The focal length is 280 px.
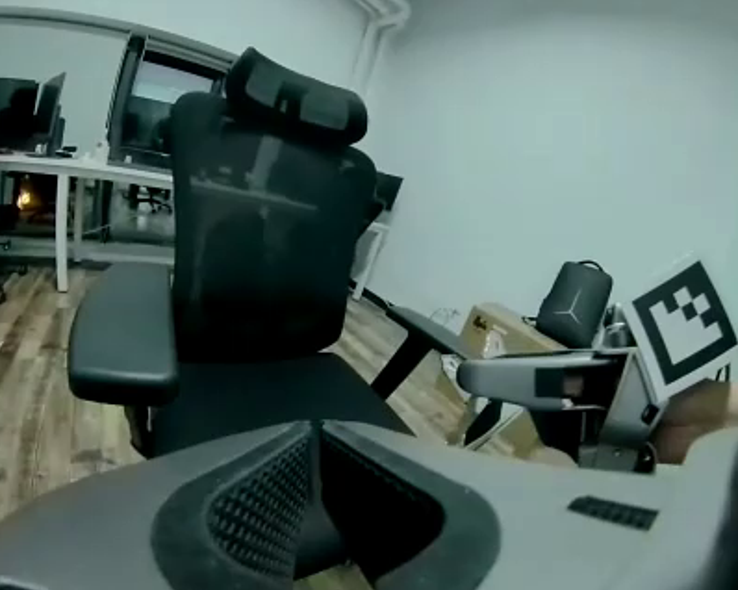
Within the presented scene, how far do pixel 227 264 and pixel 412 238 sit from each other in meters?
1.942

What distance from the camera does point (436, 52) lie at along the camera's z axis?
2001mm

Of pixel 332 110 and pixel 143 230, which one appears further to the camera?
pixel 143 230

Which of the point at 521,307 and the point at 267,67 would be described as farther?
the point at 521,307

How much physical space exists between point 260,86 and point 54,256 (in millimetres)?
1890

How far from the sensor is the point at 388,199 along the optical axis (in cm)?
226.0

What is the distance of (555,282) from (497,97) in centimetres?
133.9

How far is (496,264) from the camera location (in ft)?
6.037

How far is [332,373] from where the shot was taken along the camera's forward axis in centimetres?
64.9

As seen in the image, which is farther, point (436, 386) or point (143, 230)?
point (143, 230)

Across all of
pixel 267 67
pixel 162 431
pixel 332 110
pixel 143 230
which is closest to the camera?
pixel 162 431

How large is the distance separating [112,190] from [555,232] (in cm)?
310.6

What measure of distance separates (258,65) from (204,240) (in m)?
0.380

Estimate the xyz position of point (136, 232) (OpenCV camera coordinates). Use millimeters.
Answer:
(-2091, -577, 1974)

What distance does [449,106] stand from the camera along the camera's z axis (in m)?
1.979

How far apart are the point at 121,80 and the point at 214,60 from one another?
744 millimetres

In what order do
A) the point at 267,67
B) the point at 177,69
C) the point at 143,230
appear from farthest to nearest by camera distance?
the point at 143,230 → the point at 177,69 → the point at 267,67

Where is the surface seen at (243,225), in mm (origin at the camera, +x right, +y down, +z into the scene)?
(-243, -139, 504)

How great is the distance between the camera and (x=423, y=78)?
6.887 feet

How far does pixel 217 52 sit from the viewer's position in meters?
1.521

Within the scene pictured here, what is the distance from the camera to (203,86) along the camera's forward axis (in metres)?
1.709

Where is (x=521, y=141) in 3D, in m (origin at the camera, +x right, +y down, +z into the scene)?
(1.037, -0.985, 1.656)

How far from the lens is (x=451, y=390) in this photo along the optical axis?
1567 millimetres
